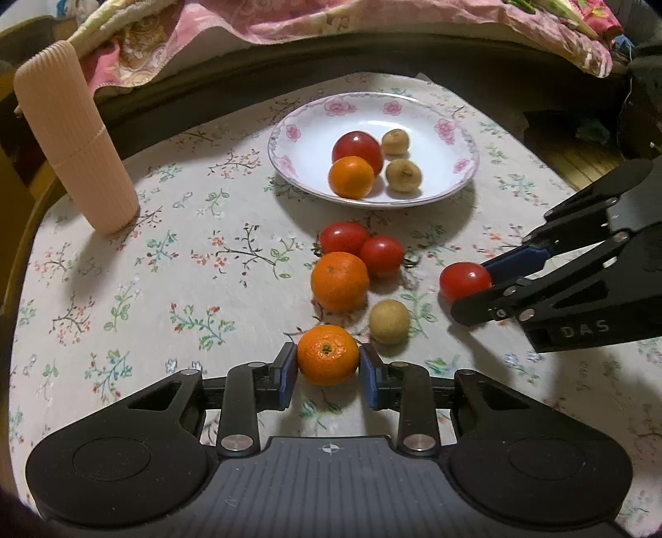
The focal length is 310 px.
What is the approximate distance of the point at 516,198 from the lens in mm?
249

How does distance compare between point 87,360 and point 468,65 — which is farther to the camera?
point 468,65

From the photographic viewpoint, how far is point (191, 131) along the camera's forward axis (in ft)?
1.04

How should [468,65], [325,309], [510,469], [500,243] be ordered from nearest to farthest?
[510,469] < [325,309] < [500,243] < [468,65]

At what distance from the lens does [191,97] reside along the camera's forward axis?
0.29 meters

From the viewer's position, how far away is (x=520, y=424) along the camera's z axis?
0.191ft

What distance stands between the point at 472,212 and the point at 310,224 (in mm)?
137

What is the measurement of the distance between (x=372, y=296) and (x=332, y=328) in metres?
0.06

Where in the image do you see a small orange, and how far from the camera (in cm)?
(327, 355), 14.4 cm

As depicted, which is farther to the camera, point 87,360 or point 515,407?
point 87,360

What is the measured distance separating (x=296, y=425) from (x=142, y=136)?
0.35m

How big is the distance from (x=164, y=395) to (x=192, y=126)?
34.4cm

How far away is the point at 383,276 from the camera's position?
0.653 feet

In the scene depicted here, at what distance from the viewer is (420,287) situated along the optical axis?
20.6 centimetres

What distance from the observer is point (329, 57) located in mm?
325

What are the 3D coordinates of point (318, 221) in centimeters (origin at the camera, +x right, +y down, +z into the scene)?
(-1.0, -4.5, 24.1)

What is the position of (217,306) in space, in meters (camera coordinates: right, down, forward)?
(-0.078, 0.019, 0.203)

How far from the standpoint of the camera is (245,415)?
2.86 inches
